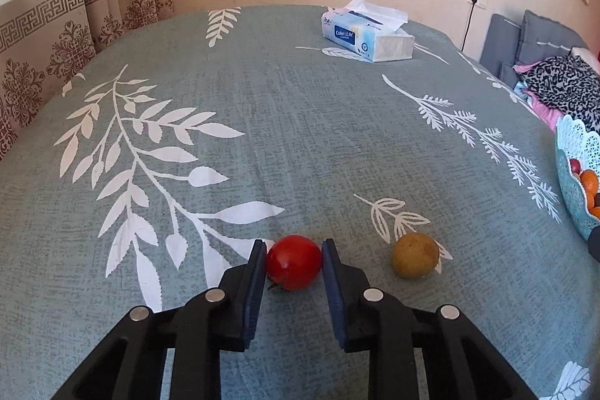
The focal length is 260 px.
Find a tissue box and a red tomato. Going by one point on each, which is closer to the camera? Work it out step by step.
Tissue box: at (357, 32), depth ~ 30.6 cm
Red tomato: at (295, 259), depth ~ 11.2 cm
Comparison: 11.2 < 30.6
Closer: red tomato
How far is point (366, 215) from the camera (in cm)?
15.7
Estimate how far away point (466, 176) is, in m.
0.184
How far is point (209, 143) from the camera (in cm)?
19.5
